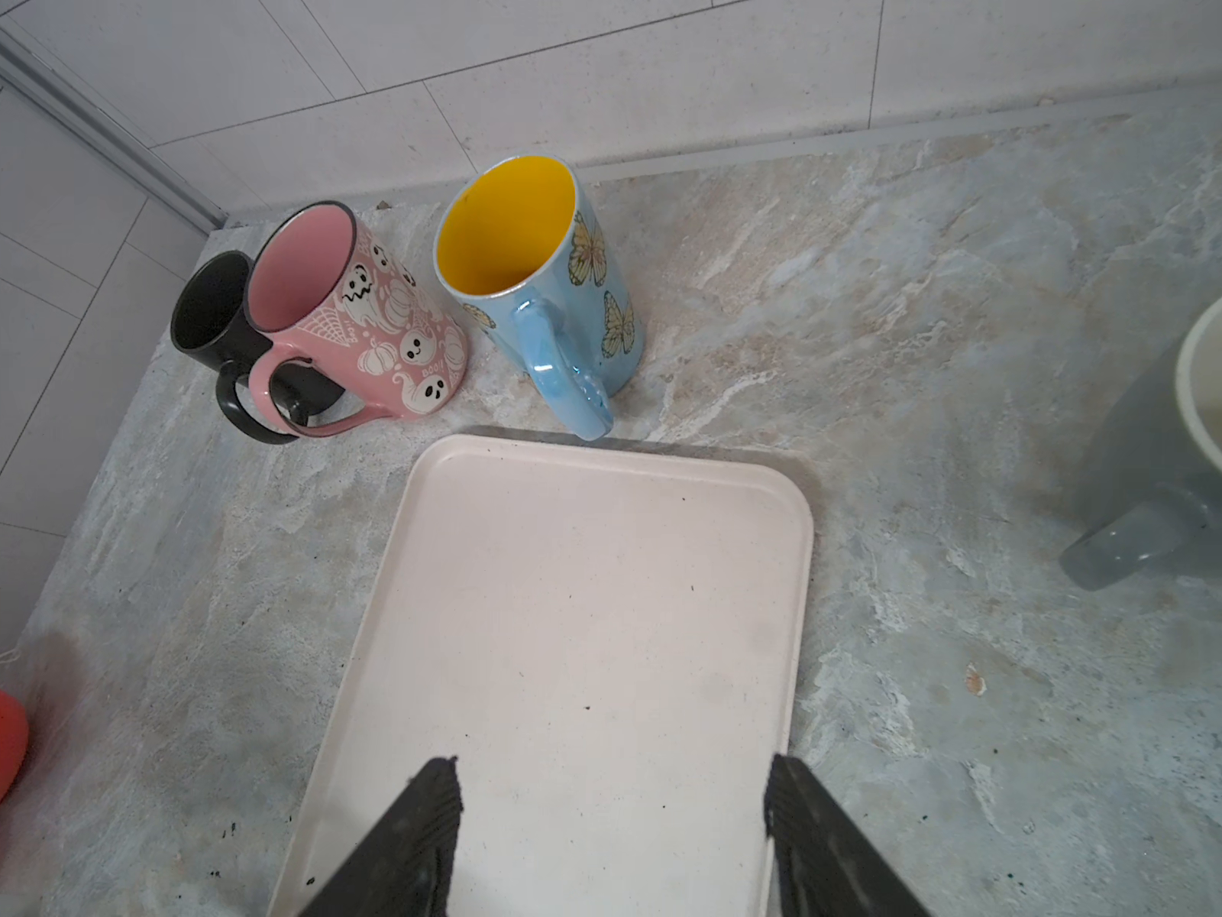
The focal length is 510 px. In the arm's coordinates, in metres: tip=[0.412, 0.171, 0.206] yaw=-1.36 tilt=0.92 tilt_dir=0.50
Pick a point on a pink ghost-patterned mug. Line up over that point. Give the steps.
Pink ghost-patterned mug: pixel (333, 300)
Where the gripper would land: (736, 749)
Gap right in the picture ≈ -0.186 m
Gap up in the picture ≈ 0.219 m
Picture right, in the arm's axes = (cos(yaw), sin(yaw)) = (cos(-1.36), sin(-1.36)) = (0.209, -0.978)
Picture up, in the arm's axes = (-sin(yaw), cos(yaw)) = (0.978, 0.209)
Move = gap right * picture right + gap up * picture up = -0.186 * (0.209, -0.978) + 0.219 * (0.978, 0.209) = (0.175, 0.228) m
Goal = tip + move = (0.412, 0.171) + (0.175, 0.228) = (0.587, 0.399) m
Length of the move = sqrt(0.175^2 + 0.228^2) = 0.287 m
Lined up before the move (within 0.02 m)? 0.287 >= 0.02, so no
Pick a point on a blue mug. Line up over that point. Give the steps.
Blue mug: pixel (491, 265)
Where the gripper would land: (736, 749)
Gap right in the picture ≈ -0.104 m
Gap up in the picture ≈ 0.241 m
Picture right, in the arm's axes = (cos(yaw), sin(yaw)) = (cos(-1.36), sin(-1.36)) = (0.209, -0.978)
Picture up, in the arm's axes = (-sin(yaw), cos(yaw)) = (0.978, 0.209)
Move = gap right * picture right + gap up * picture up = -0.104 * (0.209, -0.978) + 0.241 * (0.978, 0.209) = (0.214, 0.152) m
Goal = tip + move = (0.412, 0.171) + (0.214, 0.152) = (0.626, 0.323) m
Length of the move = sqrt(0.214^2 + 0.152^2) = 0.262 m
Lined up before the move (within 0.02 m)? 0.262 >= 0.02, so no
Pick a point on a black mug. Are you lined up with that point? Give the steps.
Black mug: pixel (236, 345)
Where the gripper would land: (736, 749)
Gap right in the picture ≈ -0.309 m
Gap up in the picture ≈ 0.244 m
Picture right, in the arm's axes = (cos(yaw), sin(yaw)) = (cos(-1.36), sin(-1.36)) = (0.209, -0.978)
Picture up, in the arm's axes = (-sin(yaw), cos(yaw)) = (0.978, 0.209)
Move = gap right * picture right + gap up * picture up = -0.309 * (0.209, -0.978) + 0.244 * (0.978, 0.209) = (0.174, 0.353) m
Goal = tip + move = (0.412, 0.171) + (0.174, 0.353) = (0.586, 0.524) m
Length of the move = sqrt(0.174^2 + 0.353^2) = 0.394 m
Lined up (within 0.02 m)? 0.394 >= 0.02, so no
